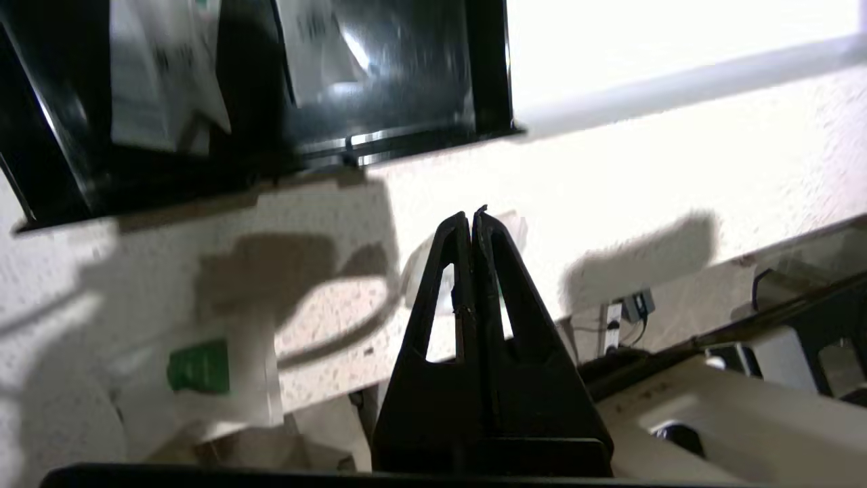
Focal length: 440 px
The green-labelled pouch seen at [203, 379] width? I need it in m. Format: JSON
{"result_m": 0.029}
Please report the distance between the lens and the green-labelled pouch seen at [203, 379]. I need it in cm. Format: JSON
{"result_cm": 22.3}
